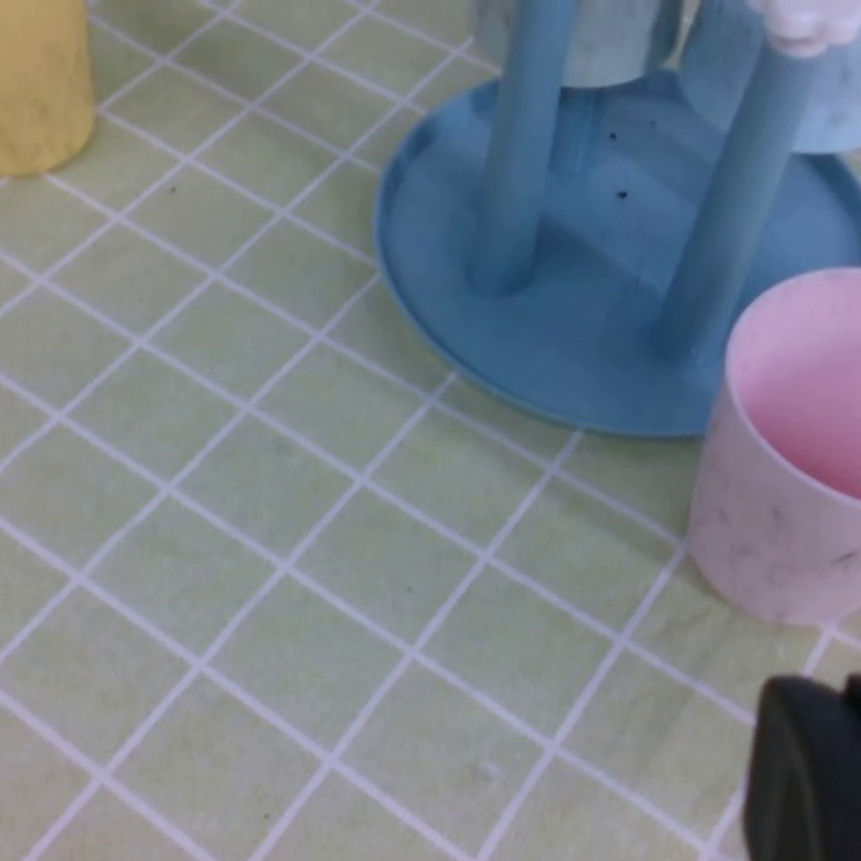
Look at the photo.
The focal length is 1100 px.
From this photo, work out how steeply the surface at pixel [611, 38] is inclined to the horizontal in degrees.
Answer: 84°
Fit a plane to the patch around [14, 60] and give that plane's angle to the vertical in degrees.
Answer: 4°
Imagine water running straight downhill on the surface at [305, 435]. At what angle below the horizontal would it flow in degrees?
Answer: 0°
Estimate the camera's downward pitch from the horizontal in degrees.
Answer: 56°
